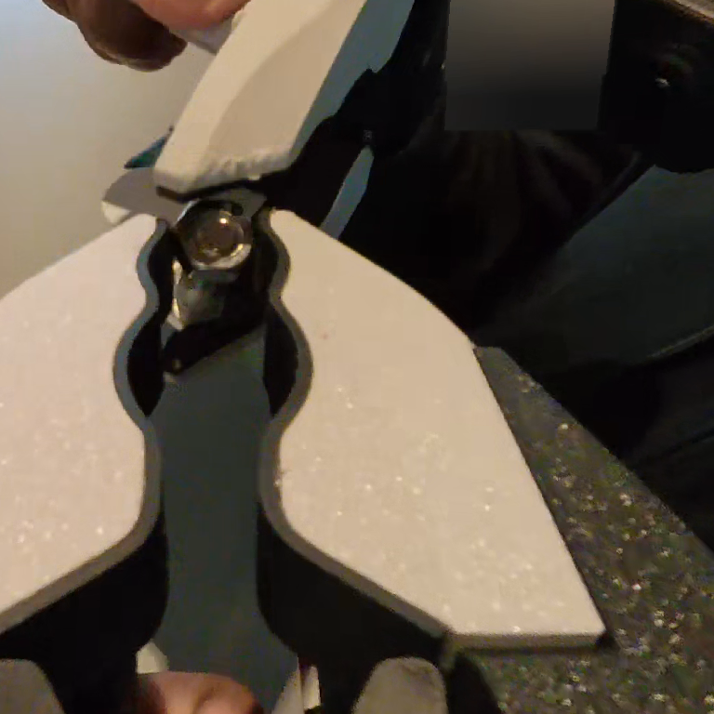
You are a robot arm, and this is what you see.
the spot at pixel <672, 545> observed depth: 0.081 meters
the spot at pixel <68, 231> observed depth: 0.371 meters
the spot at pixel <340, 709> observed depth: 0.250 meters
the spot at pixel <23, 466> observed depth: 0.075 meters
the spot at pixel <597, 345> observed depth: 0.304 meters
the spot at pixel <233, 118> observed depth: 0.115 meters
